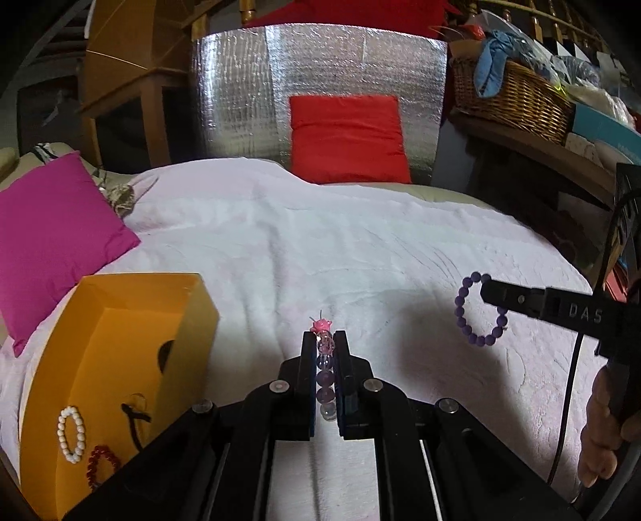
Query: Depth to the silver foil panel at (248, 96), please. In m, please. Leave out the unit.
Result: 0.735
Query: Does pixel (358, 335) appear deeper in the image than pixel (317, 299)?
Result: No
Query: How far away does the open orange box at (119, 360) sit from the point where this was shot in m? Leave out the unit.
Result: 0.193
Query: Tell me how far into the scene the white cloth at (320, 248) sits, measured from the camera. In m, please. Leave out the unit.
Result: 0.359
Query: What distance separates the red cushion at (348, 136) from the camera in m? Leave out the unit.
Result: 0.720
Query: Pixel (126, 149) is further than pixel (326, 316) by how much in m? Leave out the unit.
Result: 0.367
Query: Which is nearer in depth, pixel (469, 172) or pixel (392, 317)?
Result: pixel (392, 317)
